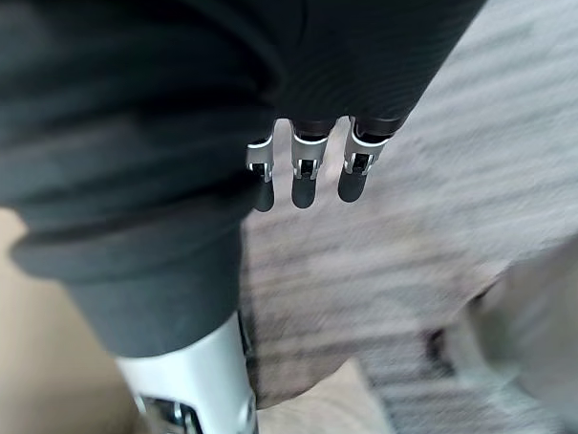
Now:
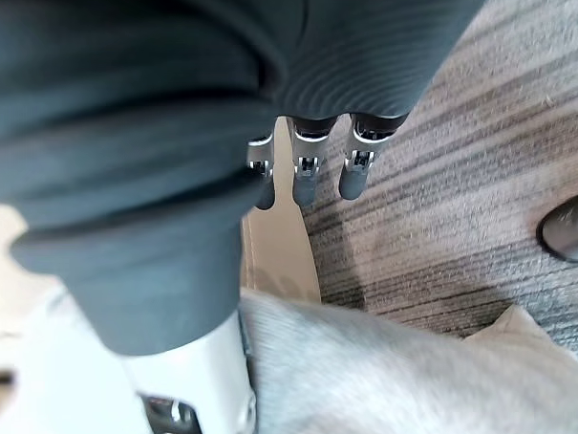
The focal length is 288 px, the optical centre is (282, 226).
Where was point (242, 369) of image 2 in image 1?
on the gripper
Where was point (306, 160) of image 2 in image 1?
on the gripper
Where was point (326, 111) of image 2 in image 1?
on the gripper
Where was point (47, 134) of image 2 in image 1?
on the gripper
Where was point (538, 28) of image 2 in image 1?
[454, 293]
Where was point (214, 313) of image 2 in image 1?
on the gripper
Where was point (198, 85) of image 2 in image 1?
on the gripper
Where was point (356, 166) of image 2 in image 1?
on the gripper
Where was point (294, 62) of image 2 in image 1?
on the gripper
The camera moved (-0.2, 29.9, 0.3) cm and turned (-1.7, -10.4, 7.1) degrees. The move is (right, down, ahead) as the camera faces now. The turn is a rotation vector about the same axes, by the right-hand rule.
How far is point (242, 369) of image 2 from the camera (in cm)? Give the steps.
In image 1: it moves with the camera, so can't triangulate
Depth ≈ 7.4 cm
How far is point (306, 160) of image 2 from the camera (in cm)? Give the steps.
In image 1: it moves with the camera, so can't triangulate
Depth ≈ 15.4 cm
